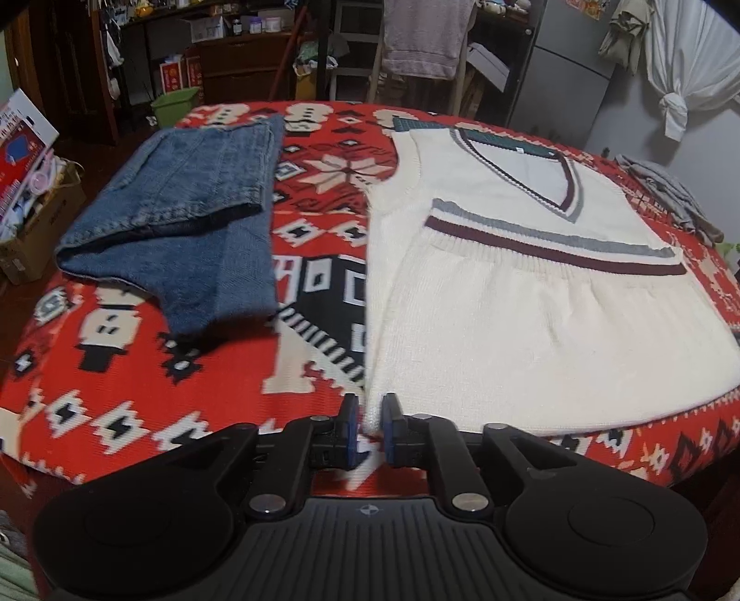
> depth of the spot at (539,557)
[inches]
1.6 in
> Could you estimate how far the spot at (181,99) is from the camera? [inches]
47.0 in
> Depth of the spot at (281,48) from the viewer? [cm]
119.5 cm
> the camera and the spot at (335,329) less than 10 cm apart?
No
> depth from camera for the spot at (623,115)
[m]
1.171 m
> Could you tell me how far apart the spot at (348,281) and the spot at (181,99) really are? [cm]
166.8 cm
